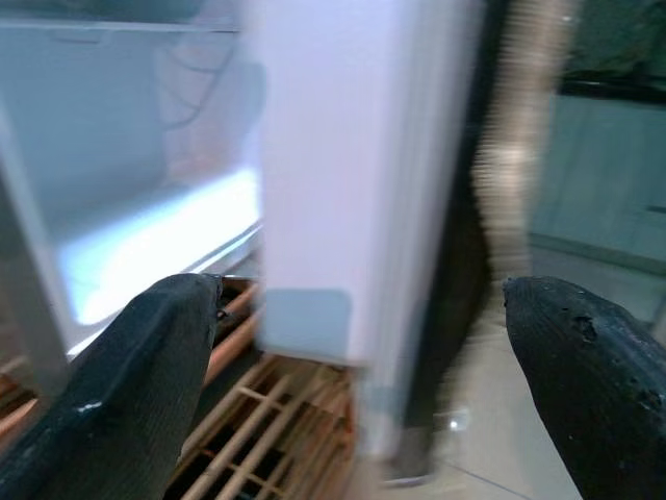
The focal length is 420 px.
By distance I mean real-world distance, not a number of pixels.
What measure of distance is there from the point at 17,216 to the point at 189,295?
22.8 centimetres

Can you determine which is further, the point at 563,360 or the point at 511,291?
the point at 511,291

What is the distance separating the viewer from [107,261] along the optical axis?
0.386 metres

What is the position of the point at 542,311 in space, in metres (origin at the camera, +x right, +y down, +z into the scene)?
(0.042, 0.013, 0.083)

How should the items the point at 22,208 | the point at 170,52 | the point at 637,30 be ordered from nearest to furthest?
the point at 22,208, the point at 170,52, the point at 637,30

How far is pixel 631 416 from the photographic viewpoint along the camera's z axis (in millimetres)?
62

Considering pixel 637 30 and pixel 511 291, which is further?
pixel 637 30

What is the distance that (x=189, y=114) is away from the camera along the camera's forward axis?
57.2 cm

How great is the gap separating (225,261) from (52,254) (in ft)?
0.581

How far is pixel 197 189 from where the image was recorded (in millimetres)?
535

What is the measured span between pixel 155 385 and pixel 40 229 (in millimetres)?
249

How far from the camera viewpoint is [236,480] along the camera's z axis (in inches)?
19.85

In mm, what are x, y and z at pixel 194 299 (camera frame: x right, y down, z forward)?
(-27, 11, 84)

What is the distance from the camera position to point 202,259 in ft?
1.364

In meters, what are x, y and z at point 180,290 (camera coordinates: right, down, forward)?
(-0.029, 0.009, 0.082)

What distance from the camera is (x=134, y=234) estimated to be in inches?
17.19

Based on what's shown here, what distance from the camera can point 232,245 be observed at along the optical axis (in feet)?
1.485

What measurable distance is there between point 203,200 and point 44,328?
0.262 meters

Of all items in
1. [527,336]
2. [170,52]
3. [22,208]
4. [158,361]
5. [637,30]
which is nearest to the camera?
[158,361]

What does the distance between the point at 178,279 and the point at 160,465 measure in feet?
0.114

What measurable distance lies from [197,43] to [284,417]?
1.707ft

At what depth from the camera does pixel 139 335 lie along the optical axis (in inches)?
2.64
